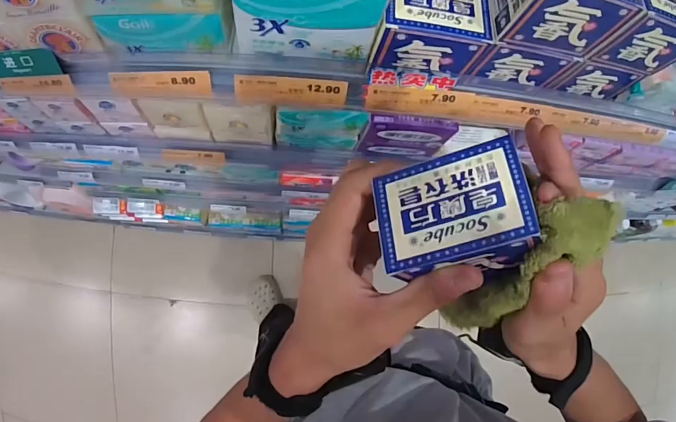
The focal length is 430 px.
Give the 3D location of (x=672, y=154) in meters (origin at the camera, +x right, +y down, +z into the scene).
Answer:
(0.497, -0.075, 0.502)

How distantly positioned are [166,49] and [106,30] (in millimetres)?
50

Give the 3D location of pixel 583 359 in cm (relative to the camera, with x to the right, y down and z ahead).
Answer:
(18.7, 12.1, 28.4)

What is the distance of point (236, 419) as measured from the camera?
0.305 meters

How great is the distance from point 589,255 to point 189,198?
0.996m

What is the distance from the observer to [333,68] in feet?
1.048

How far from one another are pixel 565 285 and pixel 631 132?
28.0 cm

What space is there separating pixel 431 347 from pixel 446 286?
0.350m

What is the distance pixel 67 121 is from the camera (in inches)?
18.52

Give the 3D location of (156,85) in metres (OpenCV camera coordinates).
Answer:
(-0.150, -0.098, 0.320)

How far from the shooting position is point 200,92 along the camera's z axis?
1.086ft

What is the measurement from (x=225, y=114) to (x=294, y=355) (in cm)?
29.3

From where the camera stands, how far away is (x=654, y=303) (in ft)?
5.894

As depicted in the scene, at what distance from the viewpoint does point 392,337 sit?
22.7 cm

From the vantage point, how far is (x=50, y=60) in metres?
0.287

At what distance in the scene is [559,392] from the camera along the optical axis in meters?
0.278

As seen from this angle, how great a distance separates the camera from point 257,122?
47.1 cm
